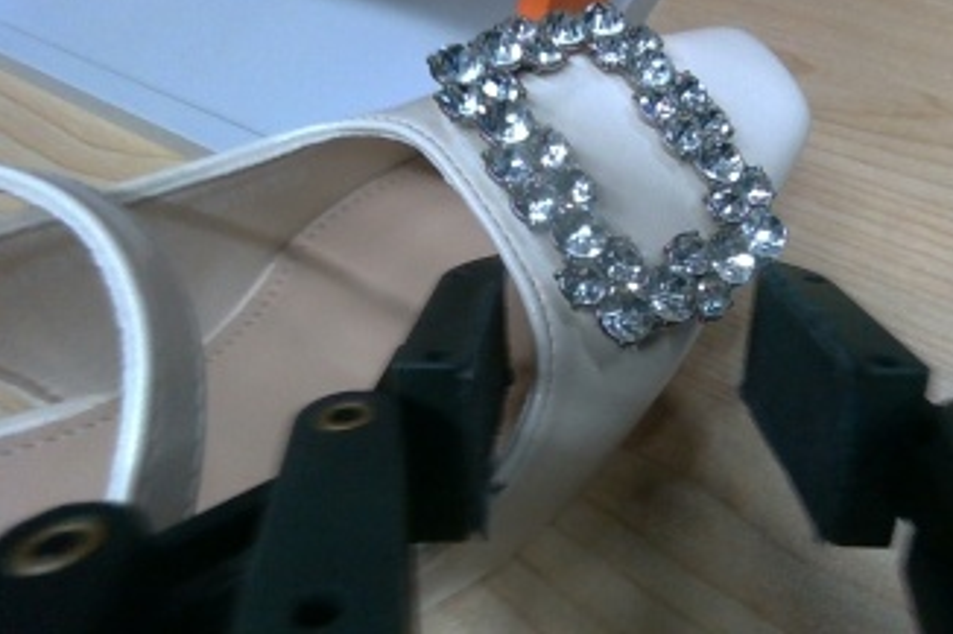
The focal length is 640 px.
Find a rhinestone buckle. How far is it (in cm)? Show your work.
Pixel: (641, 293)
Edges: (521, 17), (719, 317)
Span in the image = √((719 − 521)² + (317 − 17)²) = 359 px
Actual span ≈ 5.2 cm
Distance = focal length × actual span / span in the image = 640 × 5.2 / 359 = 9.3 cm
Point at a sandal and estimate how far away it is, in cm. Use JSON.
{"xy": [311, 229], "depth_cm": 13.2}
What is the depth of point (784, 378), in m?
0.085
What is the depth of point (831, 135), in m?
0.155
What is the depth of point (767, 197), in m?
0.094
